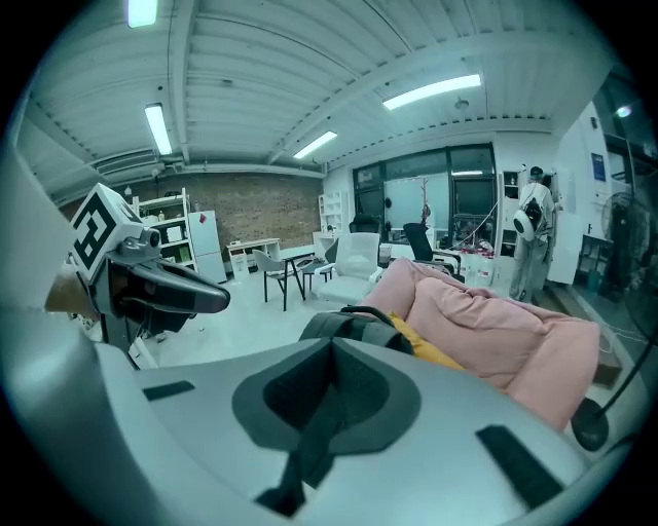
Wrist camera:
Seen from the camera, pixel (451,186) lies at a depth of 105 inches.
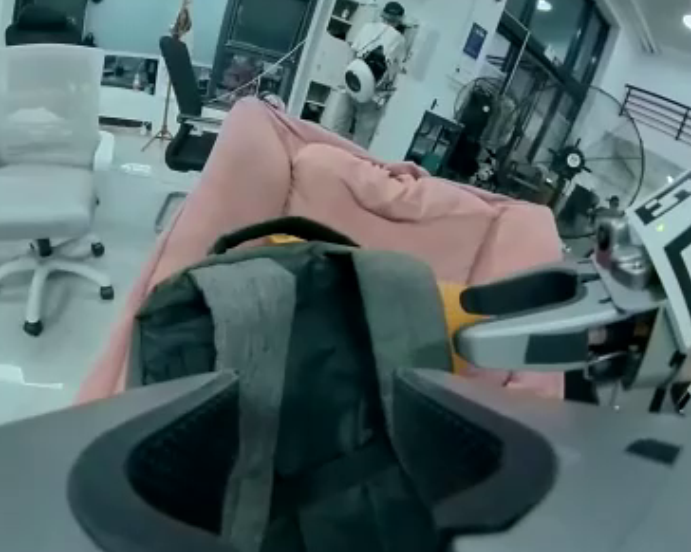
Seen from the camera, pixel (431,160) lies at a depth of 141 inches.
